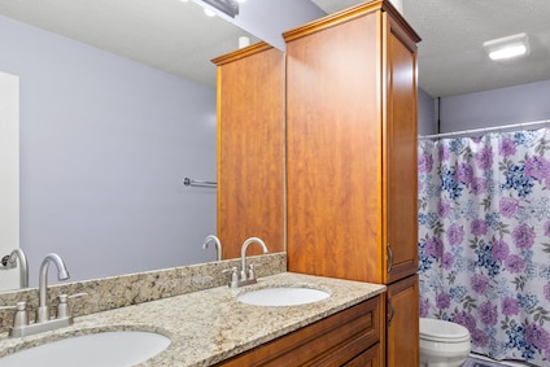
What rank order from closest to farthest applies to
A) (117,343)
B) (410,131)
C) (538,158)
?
1. (117,343)
2. (410,131)
3. (538,158)

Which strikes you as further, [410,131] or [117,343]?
[410,131]

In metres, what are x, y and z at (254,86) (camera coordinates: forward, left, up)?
(1.92, 0.10, 0.47)

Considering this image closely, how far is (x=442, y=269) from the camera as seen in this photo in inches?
120

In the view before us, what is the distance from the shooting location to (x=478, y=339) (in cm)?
284

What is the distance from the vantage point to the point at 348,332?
135 cm

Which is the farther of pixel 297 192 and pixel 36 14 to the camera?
pixel 297 192

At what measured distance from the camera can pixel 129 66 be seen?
1.37 meters

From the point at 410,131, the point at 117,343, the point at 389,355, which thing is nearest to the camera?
the point at 117,343

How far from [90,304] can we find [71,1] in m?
0.95

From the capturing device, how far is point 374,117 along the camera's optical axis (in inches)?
66.0

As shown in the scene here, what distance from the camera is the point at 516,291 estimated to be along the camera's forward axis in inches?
107

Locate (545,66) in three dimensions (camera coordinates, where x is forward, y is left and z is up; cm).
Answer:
(314, -221, 94)

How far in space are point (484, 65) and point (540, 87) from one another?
30.7 inches

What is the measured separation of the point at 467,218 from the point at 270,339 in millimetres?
2507

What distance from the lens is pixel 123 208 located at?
1330 millimetres

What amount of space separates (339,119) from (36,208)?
1.24 m

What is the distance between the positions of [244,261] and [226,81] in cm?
82

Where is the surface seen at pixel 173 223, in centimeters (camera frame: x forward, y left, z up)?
(148, 39, -16)

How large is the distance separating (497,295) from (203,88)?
103 inches

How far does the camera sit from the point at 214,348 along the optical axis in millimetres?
875

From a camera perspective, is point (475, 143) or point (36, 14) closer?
point (36, 14)

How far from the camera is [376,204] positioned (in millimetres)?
1650
